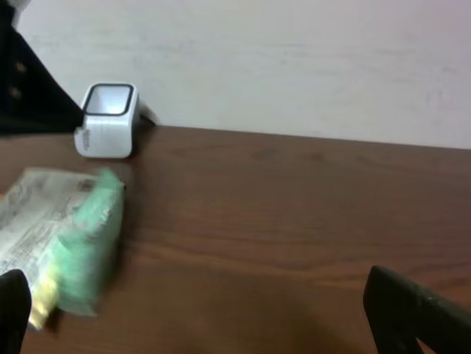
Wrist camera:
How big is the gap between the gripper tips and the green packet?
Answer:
22.4 cm.
